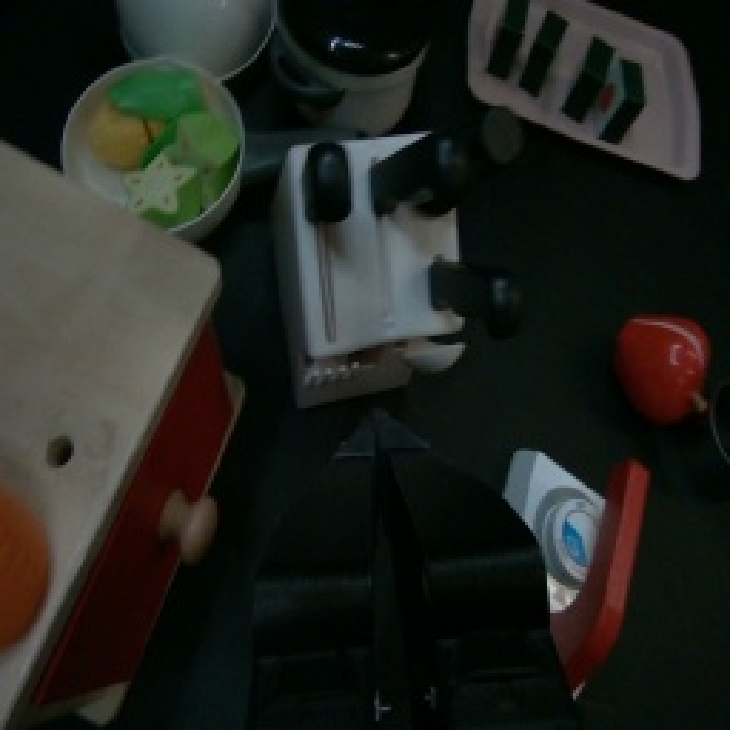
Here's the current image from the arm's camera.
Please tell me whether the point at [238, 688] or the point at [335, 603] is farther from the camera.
point at [238, 688]

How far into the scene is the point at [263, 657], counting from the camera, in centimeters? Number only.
7.0

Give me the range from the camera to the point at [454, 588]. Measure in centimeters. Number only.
7.2

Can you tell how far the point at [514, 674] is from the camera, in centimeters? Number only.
6.9

